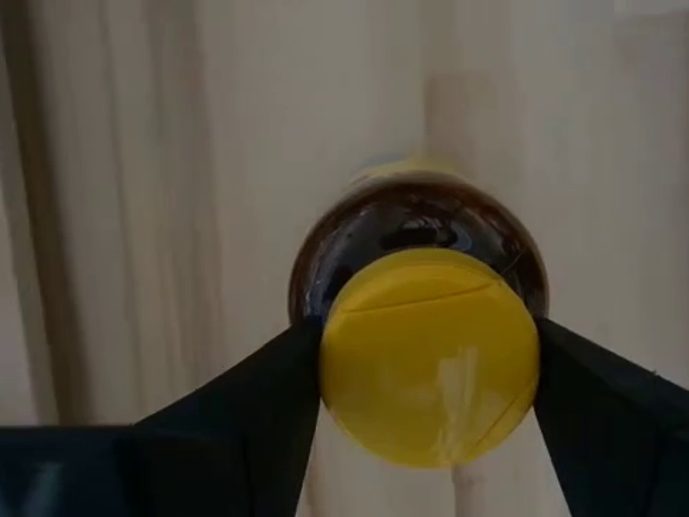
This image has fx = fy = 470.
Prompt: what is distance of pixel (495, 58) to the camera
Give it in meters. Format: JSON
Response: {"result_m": 0.222}

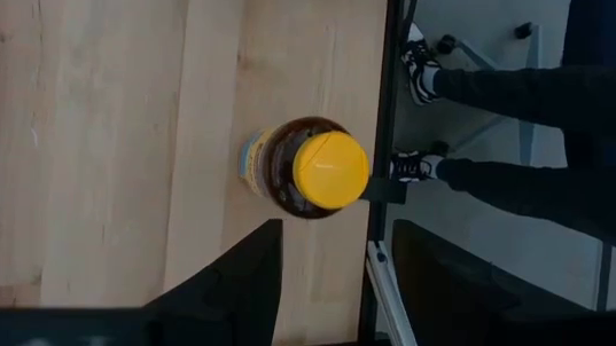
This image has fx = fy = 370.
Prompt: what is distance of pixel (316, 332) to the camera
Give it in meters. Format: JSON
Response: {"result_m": 0.381}

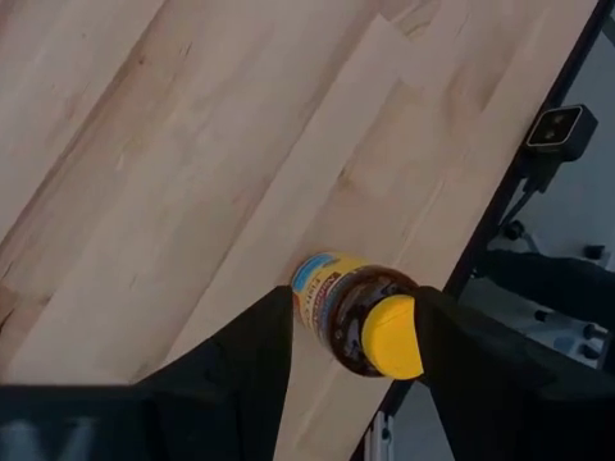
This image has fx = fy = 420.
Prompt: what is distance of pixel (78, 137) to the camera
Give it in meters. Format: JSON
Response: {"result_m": 0.300}

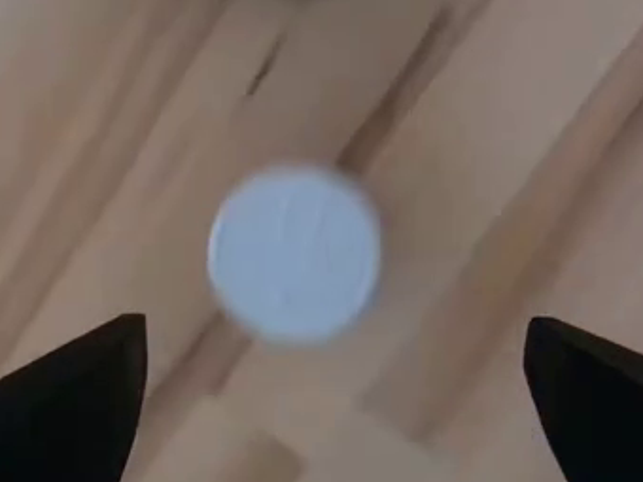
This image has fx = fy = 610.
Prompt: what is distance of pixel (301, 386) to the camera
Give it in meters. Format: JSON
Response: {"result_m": 0.217}

